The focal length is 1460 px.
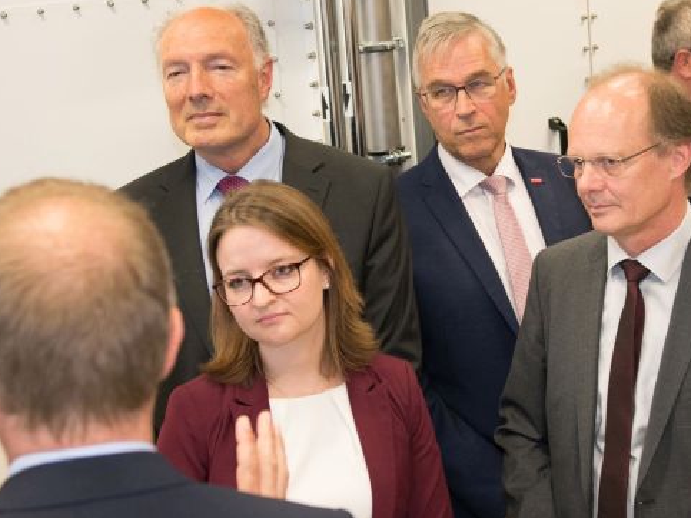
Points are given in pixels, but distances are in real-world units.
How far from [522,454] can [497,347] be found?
30cm

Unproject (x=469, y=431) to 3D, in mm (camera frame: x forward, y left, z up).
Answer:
(2523, -216, -297)

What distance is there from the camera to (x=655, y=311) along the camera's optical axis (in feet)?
7.02

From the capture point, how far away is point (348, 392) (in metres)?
2.08

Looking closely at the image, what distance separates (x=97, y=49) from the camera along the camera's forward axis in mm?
2829

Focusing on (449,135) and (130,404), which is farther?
(449,135)

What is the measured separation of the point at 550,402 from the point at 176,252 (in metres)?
0.68

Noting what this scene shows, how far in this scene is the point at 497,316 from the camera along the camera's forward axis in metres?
2.52

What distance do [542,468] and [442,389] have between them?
36 centimetres

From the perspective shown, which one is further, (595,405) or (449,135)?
(449,135)

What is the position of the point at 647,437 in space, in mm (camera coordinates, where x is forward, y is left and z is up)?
(2088, -435, -257)

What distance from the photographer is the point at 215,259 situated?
2.05 m

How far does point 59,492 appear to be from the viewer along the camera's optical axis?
1.11 metres

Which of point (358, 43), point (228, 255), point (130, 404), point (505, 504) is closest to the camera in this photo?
point (130, 404)

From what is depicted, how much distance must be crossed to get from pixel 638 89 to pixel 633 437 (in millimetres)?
514

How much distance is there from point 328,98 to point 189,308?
0.82 m

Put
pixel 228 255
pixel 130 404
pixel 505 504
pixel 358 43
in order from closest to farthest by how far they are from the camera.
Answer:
pixel 130 404 → pixel 228 255 → pixel 505 504 → pixel 358 43

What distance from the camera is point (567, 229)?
2615mm

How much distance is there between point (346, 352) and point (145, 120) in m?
0.99

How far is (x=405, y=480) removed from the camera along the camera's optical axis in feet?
6.79

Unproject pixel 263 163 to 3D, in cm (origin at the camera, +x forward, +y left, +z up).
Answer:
(252, 14, 16)

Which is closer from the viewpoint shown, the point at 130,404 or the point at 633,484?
the point at 130,404

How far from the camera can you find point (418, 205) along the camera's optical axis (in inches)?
102
